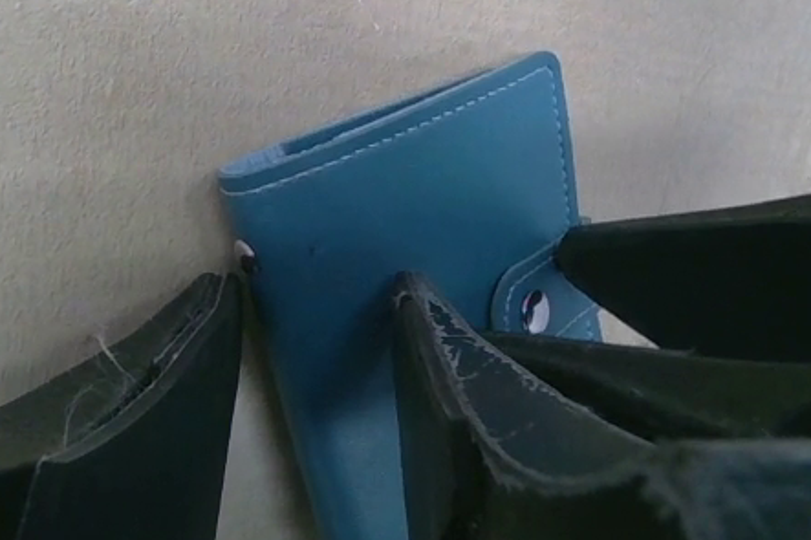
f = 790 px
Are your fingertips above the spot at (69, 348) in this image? yes
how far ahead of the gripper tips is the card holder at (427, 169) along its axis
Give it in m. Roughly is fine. 0.02 metres
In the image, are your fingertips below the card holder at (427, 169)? yes
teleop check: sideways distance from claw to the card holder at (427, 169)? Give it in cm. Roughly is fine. 2 centimetres to the right
